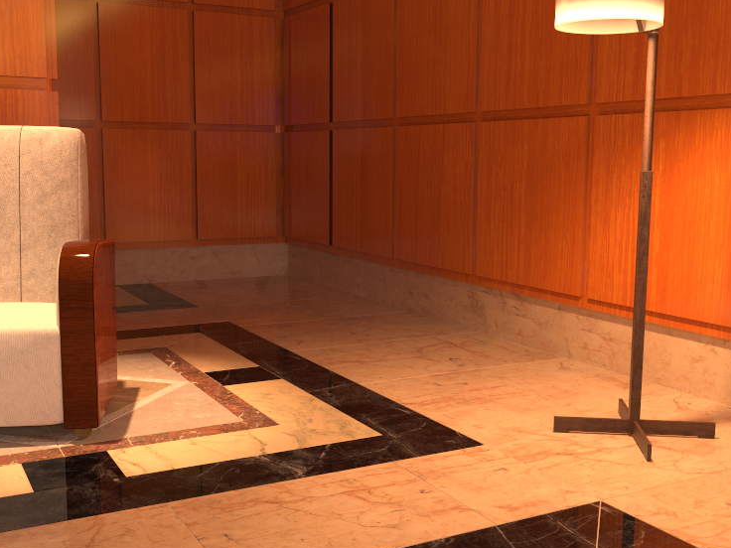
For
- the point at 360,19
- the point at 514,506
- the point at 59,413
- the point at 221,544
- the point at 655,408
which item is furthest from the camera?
the point at 360,19

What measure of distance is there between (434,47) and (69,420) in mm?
2801

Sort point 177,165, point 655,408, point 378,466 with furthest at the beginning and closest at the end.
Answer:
point 177,165 → point 655,408 → point 378,466

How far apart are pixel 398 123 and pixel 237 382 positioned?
2.13 m

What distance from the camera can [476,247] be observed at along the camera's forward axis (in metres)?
4.35

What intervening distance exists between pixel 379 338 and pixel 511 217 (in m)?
0.86

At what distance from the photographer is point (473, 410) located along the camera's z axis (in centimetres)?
305

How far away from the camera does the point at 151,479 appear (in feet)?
7.80

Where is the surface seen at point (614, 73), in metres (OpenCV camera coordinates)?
(0.98, -0.79, 3.47)

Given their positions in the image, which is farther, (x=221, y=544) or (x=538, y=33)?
(x=538, y=33)

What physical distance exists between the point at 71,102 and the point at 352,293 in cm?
217

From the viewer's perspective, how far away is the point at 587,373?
358cm

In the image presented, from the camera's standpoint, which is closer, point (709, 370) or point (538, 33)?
point (709, 370)

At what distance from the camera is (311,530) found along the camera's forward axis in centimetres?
205

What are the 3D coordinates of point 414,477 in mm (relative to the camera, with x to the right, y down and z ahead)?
(135, 556, 2404)

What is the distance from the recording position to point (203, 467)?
2472 mm

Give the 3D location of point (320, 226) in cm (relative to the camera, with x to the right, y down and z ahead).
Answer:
(-30, -32, 591)

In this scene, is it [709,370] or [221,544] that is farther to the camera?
[709,370]

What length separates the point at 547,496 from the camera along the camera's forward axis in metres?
2.27

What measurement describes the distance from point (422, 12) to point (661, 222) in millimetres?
1987

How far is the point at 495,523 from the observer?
210cm

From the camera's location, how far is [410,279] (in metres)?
5.02

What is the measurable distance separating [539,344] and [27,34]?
8.34ft
